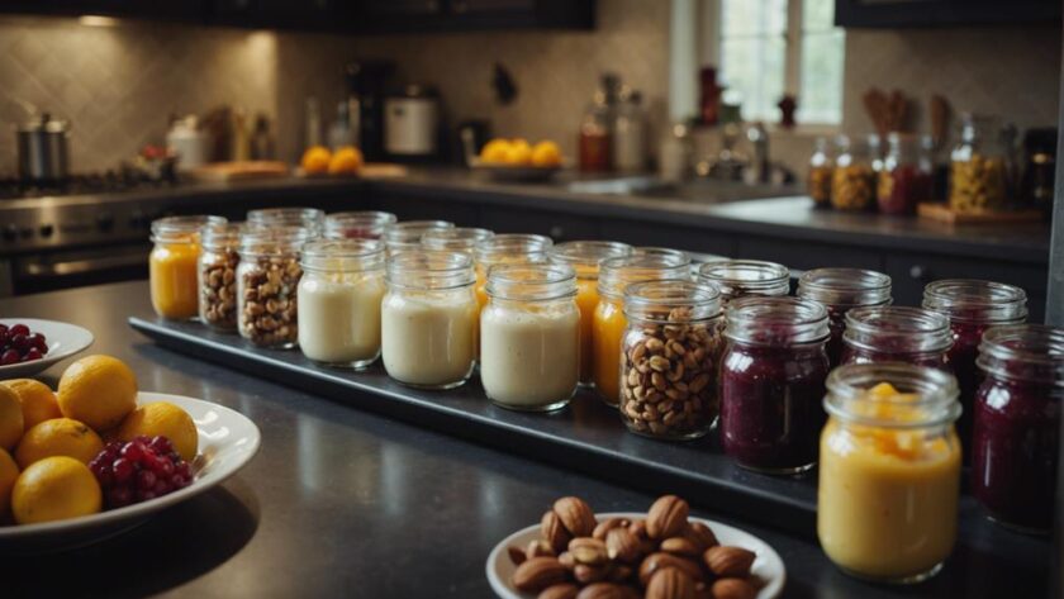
Prompt: So how far away from us is the whole almond located at (668,562) in this picture? Roughly is fine. Write numbers in words.
Response: thirty-five inches

Prompt: To pick up the jar filled with mixed nuts located at (670,359), how wide is it across? Roughly is fine. Write numbers in words.
Response: two inches

Prompt: Can you tell me which is farther away, the glass mason jar located at (888,470) or the jar filled with dark purple jam located at (970,328)?
Response: the jar filled with dark purple jam

Prompt: how long the jar filled with mixed nuts located at (670,359) in real life
Roughly is fine. Write numbers in words.
Response: four inches

